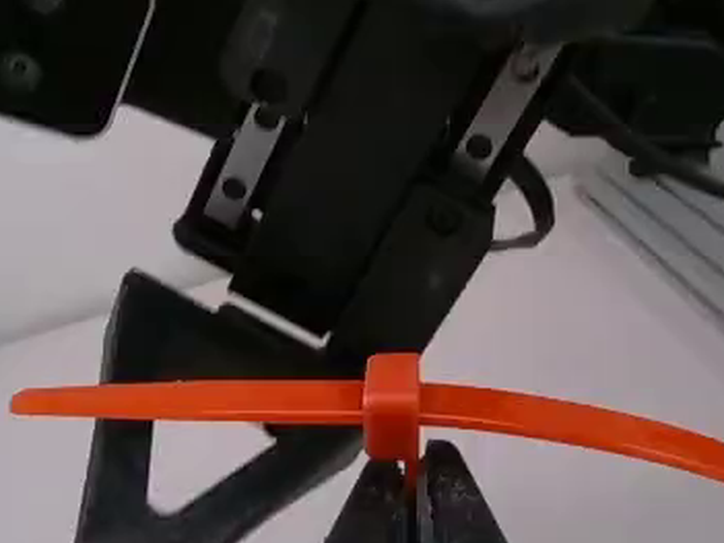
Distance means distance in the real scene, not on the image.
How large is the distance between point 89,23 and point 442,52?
2.87 inches

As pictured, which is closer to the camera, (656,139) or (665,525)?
(656,139)

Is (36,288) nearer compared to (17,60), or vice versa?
(17,60)

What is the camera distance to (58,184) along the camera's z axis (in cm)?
85.4

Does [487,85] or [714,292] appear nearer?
[487,85]

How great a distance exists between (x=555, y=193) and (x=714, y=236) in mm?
230

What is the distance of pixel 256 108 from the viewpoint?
0.585 feet

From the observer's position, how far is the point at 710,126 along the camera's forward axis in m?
0.248

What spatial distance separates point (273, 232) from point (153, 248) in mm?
757

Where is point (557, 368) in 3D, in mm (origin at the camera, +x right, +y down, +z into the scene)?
(167, 82, 688)

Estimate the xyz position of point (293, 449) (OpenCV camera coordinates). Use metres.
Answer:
(-0.013, 0.033, 0.158)

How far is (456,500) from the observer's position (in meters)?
0.079

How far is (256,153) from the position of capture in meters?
0.185

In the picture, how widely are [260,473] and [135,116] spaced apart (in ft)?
2.432

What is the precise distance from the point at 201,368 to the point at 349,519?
10.4 centimetres

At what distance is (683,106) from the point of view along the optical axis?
0.794 feet

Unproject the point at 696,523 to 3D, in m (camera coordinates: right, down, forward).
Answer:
(0.221, 0.166, 0.533)

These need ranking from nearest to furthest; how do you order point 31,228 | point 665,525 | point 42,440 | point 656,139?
point 656,139 < point 665,525 < point 42,440 < point 31,228

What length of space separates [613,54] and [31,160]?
734 millimetres

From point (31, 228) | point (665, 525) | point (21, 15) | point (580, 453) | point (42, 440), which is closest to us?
point (21, 15)

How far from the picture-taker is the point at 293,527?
24.03 inches

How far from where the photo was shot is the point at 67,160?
0.843 metres

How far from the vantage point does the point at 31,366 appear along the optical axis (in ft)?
2.857
